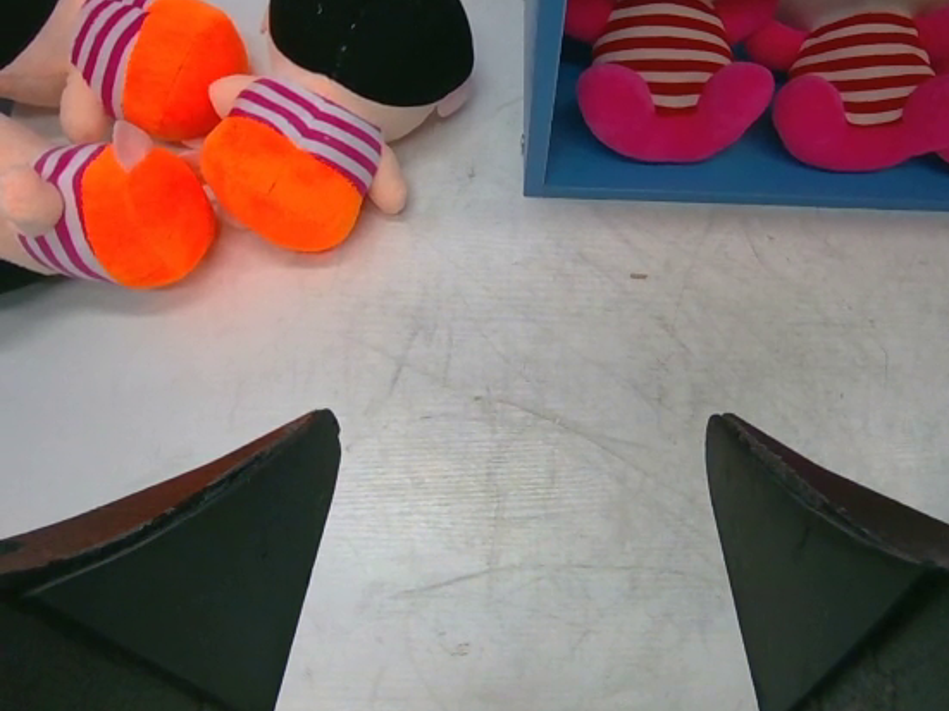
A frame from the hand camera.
need to line the fingers up with the plush toy at pixel <879, 26>, which way, left or right? Answer in JSON.
Answer:
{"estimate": "right"}
Along the direction of approach, how far does the doll at pixel <109, 212> lie ahead of the tips (mm)? A rough figure will do. Answer in JSON.
Answer:
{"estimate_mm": 167}
What side-to-side motion aligns the claw with the doll at pixel <109, 212> (mm)? A rough figure will do. Answer in JSON. Use signs: + is right.
Answer:
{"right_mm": -206}
how far forward must the claw go to be level with the peach-headed toy at pixel <93, 47>
Use mm. A rough figure will do. Answer in JSON.
Answer:
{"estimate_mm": 273}
Which way to the peach-headed toy at pixel <93, 47> from the tool tip, left or right? Answer in JSON.
Answer:
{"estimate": "left"}
tcp to the plush toy at pixel <879, 26> along the approach axis, how far
Use mm. A rough figure will do. Answer in JSON.
Answer:
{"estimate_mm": 306}
